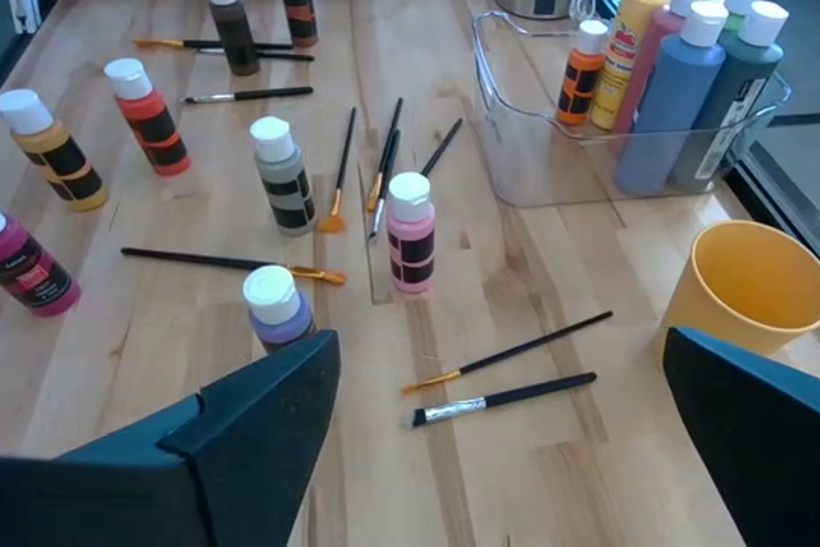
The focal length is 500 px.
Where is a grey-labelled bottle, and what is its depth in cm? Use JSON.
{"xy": [280, 164], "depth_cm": 36.1}
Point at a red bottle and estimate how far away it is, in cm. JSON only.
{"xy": [138, 98], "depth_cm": 39.6}
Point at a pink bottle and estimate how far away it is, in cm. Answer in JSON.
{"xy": [412, 207], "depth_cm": 31.7}
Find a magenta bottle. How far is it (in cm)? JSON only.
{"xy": [23, 268], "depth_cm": 32.2}
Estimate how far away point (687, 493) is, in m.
0.308
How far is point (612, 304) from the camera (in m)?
0.395
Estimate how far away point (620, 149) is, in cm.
40.8
